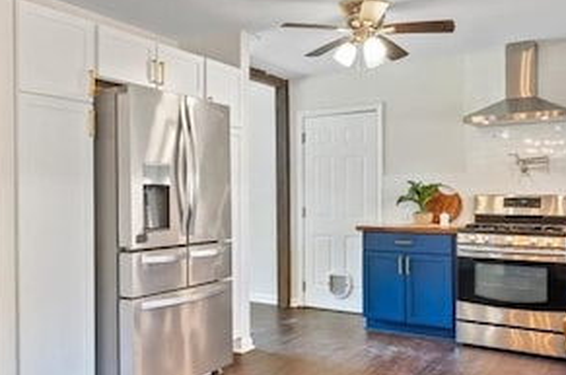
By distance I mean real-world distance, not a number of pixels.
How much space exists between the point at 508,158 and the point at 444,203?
25.8 inches

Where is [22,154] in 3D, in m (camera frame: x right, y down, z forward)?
(-1.33, -0.17, 2.73)

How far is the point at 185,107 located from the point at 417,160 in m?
2.79

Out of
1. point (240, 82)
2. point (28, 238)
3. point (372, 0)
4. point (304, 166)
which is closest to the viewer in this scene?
point (28, 238)

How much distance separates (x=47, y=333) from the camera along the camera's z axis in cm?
282

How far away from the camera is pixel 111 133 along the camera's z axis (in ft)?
10.1

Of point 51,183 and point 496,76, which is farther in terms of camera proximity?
point 496,76

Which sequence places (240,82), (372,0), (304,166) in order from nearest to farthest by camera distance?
(372,0) < (240,82) < (304,166)

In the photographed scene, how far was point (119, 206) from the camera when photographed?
3056 mm

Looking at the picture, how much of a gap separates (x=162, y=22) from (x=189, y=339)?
91.8 inches

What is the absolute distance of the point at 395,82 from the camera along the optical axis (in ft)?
18.3

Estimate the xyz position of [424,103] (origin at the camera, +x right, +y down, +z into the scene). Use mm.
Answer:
(1321, -782, 5442)

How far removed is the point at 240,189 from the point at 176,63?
112 cm

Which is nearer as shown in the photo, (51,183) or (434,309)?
(51,183)

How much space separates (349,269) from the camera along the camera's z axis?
5755 millimetres

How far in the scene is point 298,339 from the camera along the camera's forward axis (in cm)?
466

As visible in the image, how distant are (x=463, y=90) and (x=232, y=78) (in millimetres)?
2232

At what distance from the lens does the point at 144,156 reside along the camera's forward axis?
312cm

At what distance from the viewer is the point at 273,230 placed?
20.3 feet

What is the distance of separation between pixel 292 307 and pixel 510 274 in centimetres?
236

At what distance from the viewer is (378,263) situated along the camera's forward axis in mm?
4905

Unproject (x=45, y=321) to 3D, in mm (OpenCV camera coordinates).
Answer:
(-1255, 708, 2808)

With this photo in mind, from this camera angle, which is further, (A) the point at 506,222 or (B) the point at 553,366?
(A) the point at 506,222
